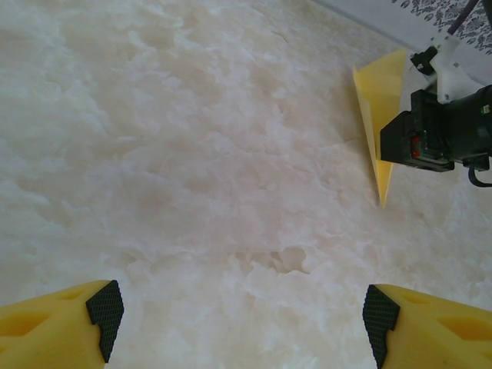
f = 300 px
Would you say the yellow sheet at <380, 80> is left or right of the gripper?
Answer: right
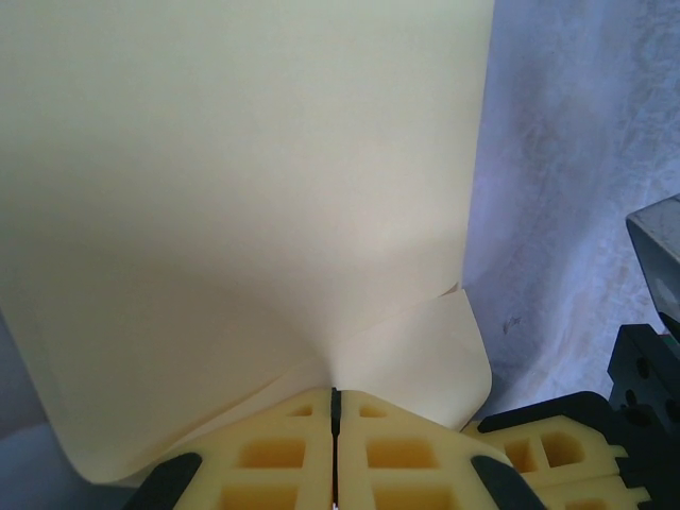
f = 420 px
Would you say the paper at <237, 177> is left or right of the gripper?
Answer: left
